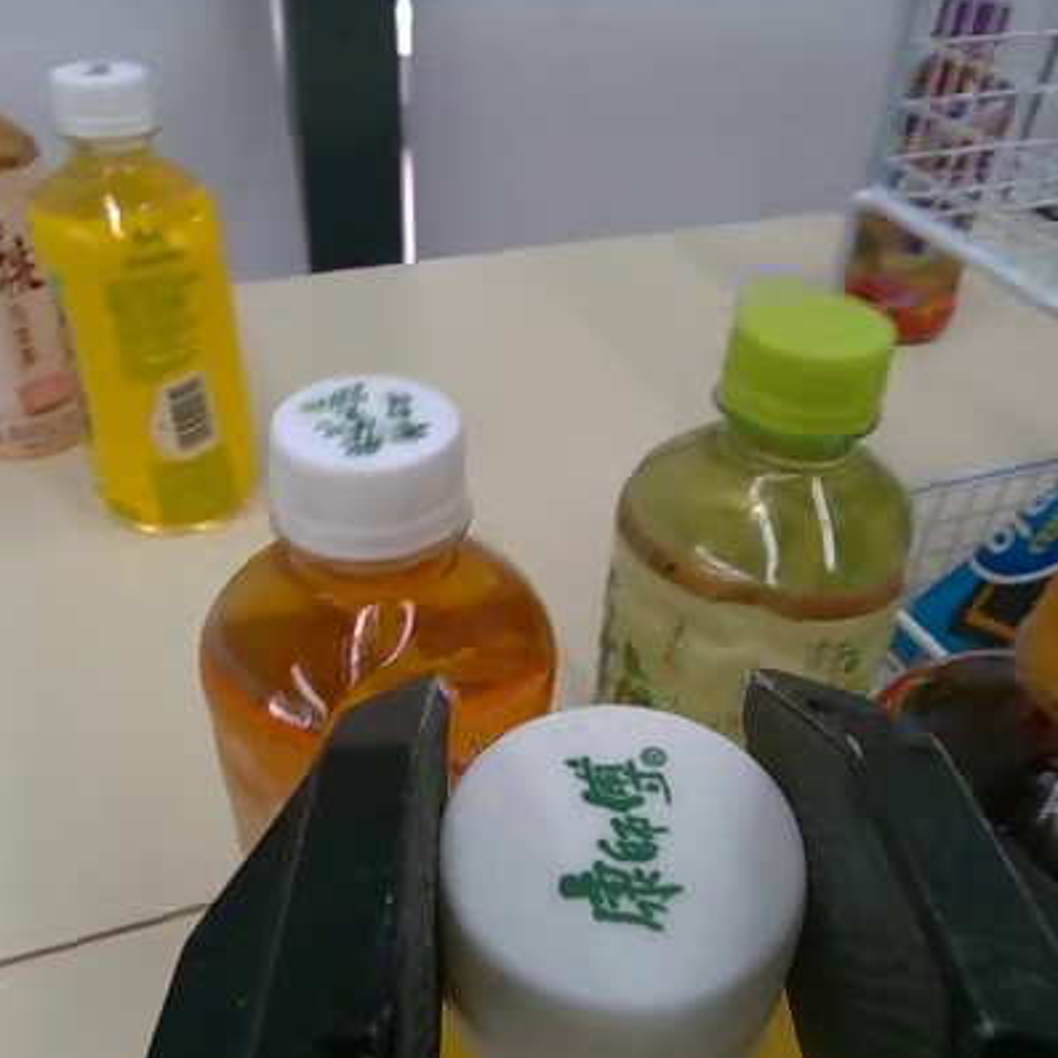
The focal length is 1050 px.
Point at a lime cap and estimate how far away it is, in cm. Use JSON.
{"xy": [808, 353], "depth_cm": 18.1}
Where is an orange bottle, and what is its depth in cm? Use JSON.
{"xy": [377, 592], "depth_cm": 16.7}
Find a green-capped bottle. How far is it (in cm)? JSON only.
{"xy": [760, 523], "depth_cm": 19.7}
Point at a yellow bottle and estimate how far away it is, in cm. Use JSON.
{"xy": [121, 225], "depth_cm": 32.5}
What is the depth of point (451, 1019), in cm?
8.7
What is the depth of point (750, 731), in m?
0.102
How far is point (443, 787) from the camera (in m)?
0.092
